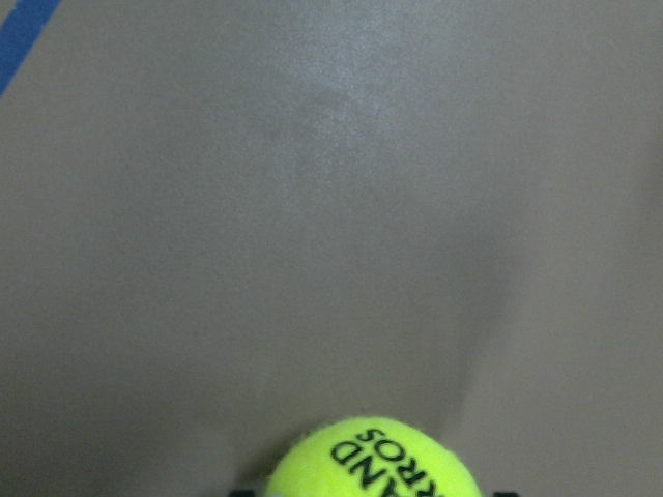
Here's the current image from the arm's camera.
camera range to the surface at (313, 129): 17 cm.
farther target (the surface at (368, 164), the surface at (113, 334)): The surface at (368, 164).
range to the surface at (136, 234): 16 cm.
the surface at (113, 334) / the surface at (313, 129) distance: 10 cm.
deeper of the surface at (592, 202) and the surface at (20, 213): The surface at (592, 202).
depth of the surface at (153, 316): 16 cm.
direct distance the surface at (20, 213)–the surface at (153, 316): 5 cm.
